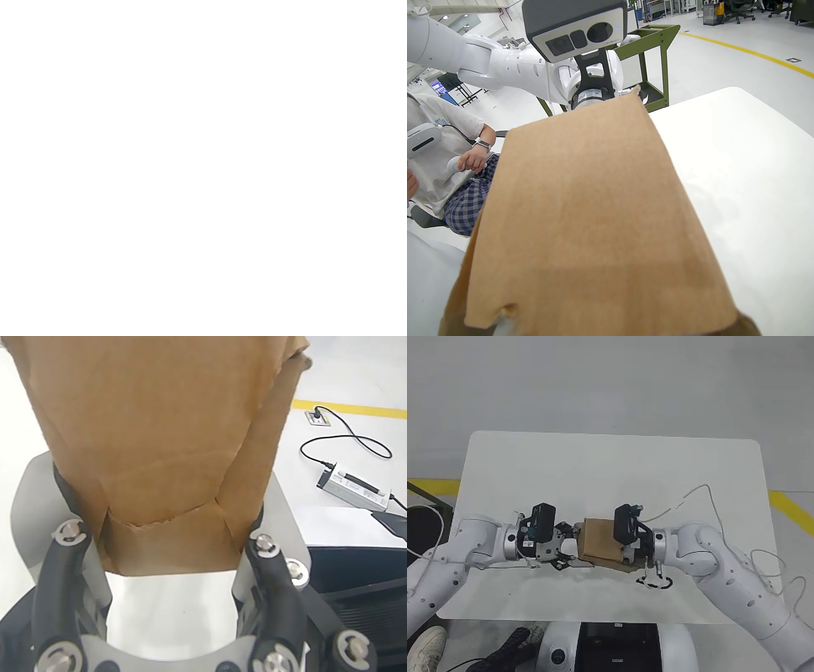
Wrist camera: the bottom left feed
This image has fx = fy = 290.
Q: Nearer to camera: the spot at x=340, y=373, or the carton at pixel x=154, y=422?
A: Going with the carton at pixel x=154, y=422.
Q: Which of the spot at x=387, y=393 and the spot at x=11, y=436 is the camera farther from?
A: The spot at x=387, y=393 lies farther out.
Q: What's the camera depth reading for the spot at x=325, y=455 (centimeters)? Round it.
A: I'd say 147 cm.
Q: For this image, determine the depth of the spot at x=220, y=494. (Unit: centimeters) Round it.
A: Close to 10 cm.
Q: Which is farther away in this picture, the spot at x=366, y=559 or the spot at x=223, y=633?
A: Probably the spot at x=366, y=559.
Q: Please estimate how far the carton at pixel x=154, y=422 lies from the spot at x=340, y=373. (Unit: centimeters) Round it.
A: About 239 cm apart.
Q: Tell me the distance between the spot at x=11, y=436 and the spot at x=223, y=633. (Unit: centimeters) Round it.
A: Close to 41 cm.
